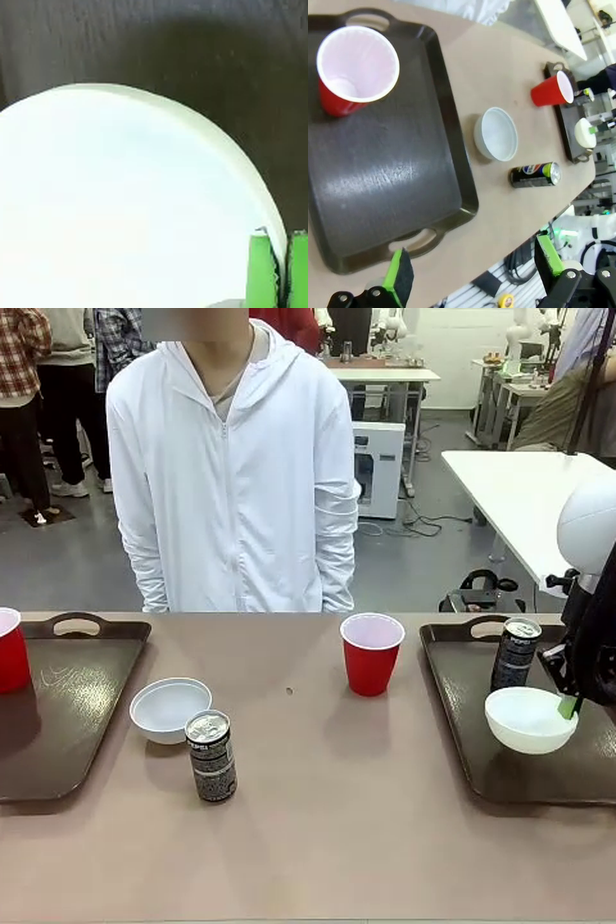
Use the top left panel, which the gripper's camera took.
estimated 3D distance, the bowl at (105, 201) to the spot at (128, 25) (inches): 3
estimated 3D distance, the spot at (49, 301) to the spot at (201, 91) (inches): 4
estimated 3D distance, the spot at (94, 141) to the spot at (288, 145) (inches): 3
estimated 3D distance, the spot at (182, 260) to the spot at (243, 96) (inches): 3
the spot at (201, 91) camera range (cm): 21
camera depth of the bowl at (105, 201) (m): 0.18
